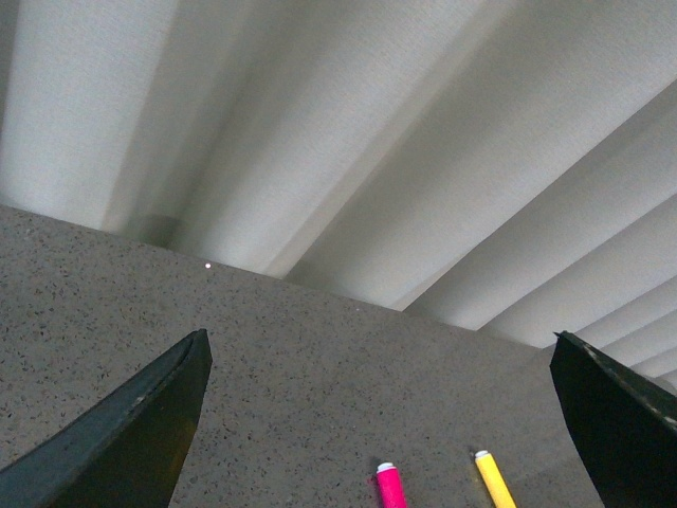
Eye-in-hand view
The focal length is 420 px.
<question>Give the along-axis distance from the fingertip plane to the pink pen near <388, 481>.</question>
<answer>Roughly 11.0 cm.</answer>
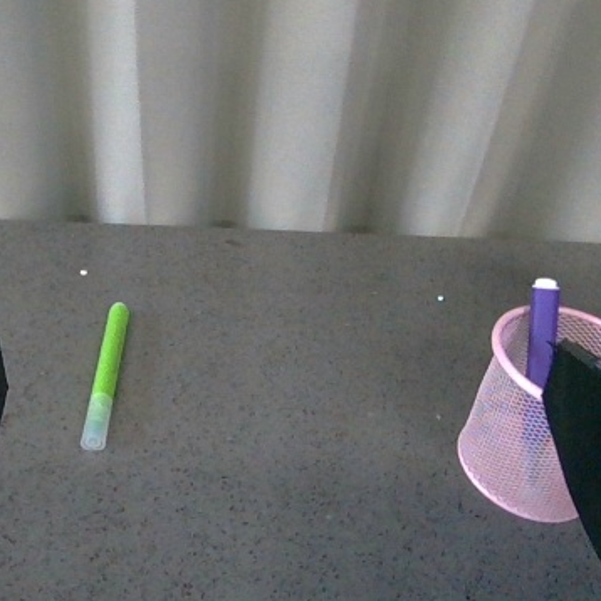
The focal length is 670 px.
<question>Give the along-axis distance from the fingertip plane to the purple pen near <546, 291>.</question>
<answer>Roughly 24.8 cm.</answer>
